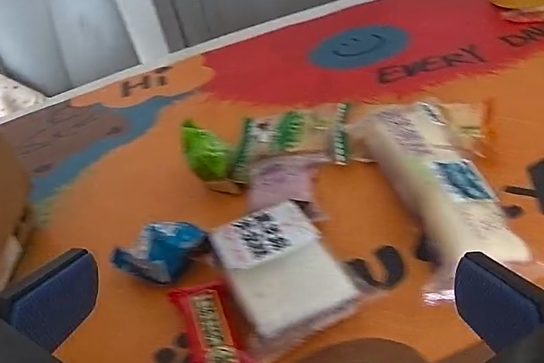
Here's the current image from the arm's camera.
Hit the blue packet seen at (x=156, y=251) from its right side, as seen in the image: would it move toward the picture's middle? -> No.
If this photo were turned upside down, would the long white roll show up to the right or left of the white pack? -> Left.
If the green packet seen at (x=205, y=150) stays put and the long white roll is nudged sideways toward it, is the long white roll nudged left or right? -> Left.
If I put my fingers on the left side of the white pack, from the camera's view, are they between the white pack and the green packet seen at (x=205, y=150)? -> Yes.
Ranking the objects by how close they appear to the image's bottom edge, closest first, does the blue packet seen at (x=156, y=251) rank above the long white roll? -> Yes.
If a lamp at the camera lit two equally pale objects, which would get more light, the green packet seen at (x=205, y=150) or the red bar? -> The red bar.
